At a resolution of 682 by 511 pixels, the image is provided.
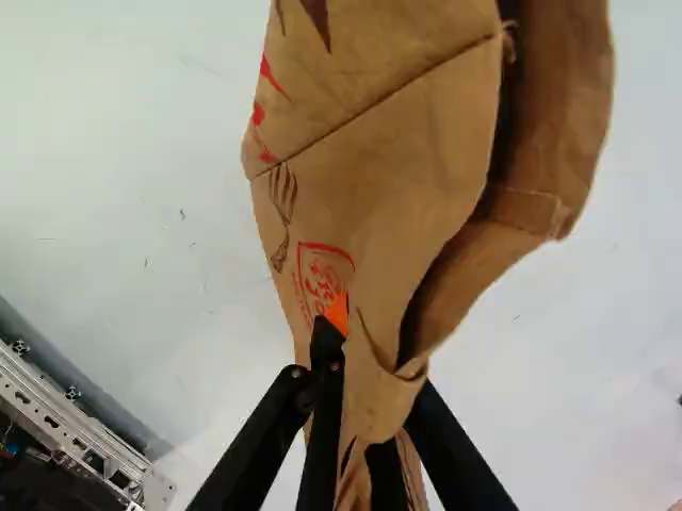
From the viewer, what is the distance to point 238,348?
0.415 metres

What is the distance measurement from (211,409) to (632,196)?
782 millimetres

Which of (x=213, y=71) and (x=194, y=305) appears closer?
(x=213, y=71)

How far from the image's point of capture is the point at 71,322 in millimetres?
381

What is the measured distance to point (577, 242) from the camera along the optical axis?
406 mm

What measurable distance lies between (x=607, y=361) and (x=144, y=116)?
868mm

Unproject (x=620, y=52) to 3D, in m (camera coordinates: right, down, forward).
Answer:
(0.376, -0.298, 0.329)

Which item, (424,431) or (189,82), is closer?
(424,431)

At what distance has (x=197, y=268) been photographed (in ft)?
1.230

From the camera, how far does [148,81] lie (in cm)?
30.5

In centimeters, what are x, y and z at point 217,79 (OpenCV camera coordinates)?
(-16.5, -23.2, 31.0)

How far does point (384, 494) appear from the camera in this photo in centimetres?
7.9

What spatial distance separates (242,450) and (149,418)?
1.664 ft

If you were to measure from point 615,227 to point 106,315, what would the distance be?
0.818 m

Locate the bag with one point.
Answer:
[384,181]

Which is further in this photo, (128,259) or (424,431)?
(128,259)

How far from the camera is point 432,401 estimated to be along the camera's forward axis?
110mm

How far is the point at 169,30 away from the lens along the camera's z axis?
0.956ft
